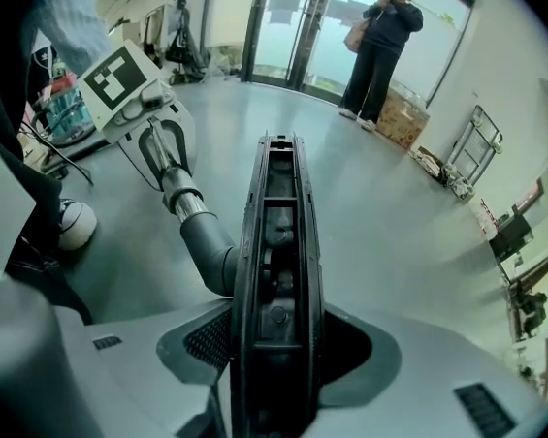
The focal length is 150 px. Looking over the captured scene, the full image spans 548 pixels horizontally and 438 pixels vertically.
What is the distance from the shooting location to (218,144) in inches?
16.20

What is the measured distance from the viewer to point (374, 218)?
336 mm

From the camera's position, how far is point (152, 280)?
16.8 cm

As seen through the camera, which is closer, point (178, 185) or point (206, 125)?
point (178, 185)

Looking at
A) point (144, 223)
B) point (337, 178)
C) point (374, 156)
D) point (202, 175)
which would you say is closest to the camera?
point (144, 223)

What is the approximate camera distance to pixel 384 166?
24.59 inches

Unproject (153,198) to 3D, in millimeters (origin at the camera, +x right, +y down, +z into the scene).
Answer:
(-245, -46, 254)

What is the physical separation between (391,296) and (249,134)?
615 millimetres

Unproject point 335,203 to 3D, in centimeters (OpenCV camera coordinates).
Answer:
(14.5, -3.9, 33.6)

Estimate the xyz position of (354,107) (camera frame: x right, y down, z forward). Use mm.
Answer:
(813, -1164, 1213)

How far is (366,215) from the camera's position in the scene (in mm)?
334

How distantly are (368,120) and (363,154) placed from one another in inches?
37.88

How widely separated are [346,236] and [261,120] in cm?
63.9

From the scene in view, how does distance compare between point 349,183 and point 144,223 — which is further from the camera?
point 349,183

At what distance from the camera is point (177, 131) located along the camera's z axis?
7.29 inches

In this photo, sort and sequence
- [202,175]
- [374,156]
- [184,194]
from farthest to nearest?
[374,156]
[202,175]
[184,194]

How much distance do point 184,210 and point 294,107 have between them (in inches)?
48.18

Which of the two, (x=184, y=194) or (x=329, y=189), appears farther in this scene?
(x=329, y=189)

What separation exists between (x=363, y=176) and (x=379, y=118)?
5.107 feet

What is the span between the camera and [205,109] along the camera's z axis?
0.645 m

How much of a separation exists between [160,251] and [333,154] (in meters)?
0.604

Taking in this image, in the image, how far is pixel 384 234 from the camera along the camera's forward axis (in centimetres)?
30.5

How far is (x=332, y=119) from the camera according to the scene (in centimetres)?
99.8
